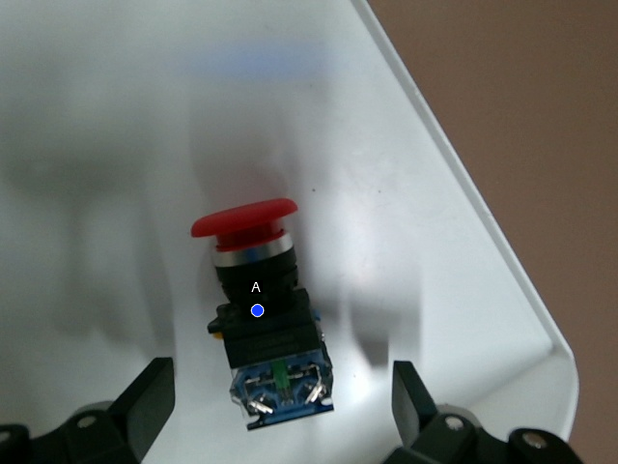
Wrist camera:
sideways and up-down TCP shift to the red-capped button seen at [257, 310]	left by 0.009 meters, then up by 0.034 meters
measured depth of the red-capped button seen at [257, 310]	0.138 meters
